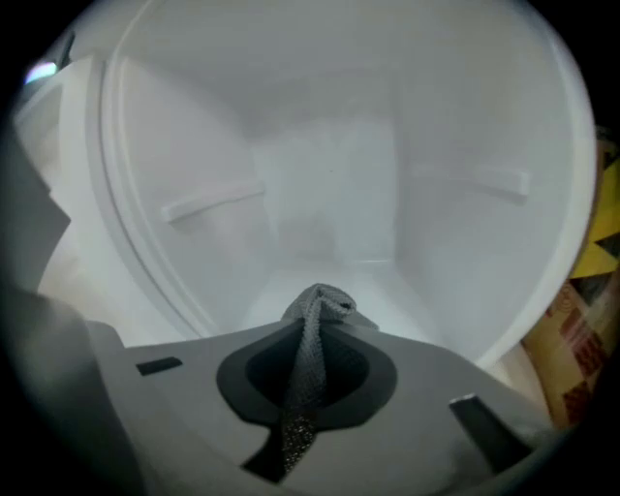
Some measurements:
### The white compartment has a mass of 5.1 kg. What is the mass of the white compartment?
The white compartment has a mass of 5.1 kg.

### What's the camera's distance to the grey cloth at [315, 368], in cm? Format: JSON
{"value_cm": 8.0}

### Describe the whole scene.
The camera looks into a white, box-like compartment with a ledge on each side wall and nothing resting inside it. In the foreground is a grey device with a dark opening and a strip of grey woven material in front of it. At the right edge there is something yellow and black, and below it something brown with reddish printing.

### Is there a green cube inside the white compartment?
No, there isn't.

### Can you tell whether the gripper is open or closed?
Not clearly, its jaws can't be made out.

